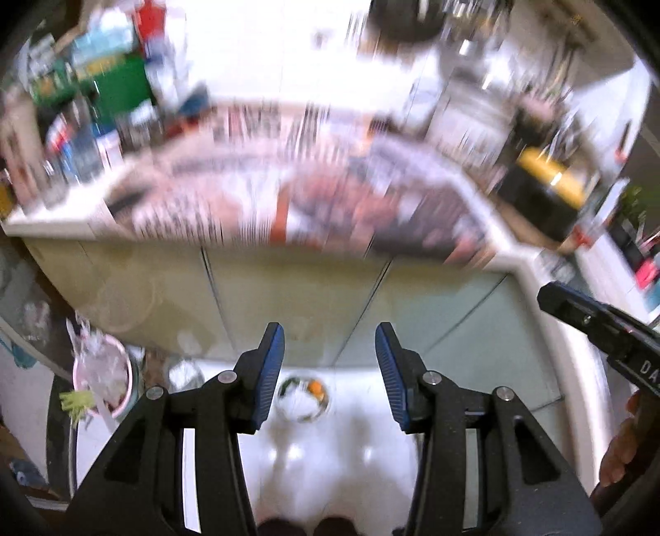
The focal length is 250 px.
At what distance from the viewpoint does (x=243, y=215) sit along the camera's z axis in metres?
0.349

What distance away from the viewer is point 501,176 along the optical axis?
579 millimetres

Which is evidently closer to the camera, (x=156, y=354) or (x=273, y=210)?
(x=273, y=210)

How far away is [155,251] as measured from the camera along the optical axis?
392 millimetres

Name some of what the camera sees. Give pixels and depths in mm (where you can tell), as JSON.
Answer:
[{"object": "pink bucket", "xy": [103, 380]}, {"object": "pale cabinet doors", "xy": [288, 288], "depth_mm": 498}, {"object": "white floor", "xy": [314, 462], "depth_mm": 710}, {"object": "small round bin", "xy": [303, 399], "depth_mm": 752}, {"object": "counter", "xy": [510, 247], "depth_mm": 437}]

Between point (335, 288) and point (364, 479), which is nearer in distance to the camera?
point (335, 288)

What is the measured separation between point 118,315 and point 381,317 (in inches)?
31.70

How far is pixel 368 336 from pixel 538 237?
1.756 feet

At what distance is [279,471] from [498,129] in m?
1.281

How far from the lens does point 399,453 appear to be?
0.766m

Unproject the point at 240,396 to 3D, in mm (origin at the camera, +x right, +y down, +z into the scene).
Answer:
(-27, 39, 66)

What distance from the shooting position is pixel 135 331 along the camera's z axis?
26.57 inches

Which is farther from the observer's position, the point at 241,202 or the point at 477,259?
the point at 477,259

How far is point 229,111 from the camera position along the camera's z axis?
65.7 cm

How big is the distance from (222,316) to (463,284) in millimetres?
577

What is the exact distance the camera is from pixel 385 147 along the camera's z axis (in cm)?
62.2

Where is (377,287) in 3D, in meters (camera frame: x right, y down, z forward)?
(0.096, 0.044, 0.512)

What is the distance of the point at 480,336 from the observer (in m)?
0.576
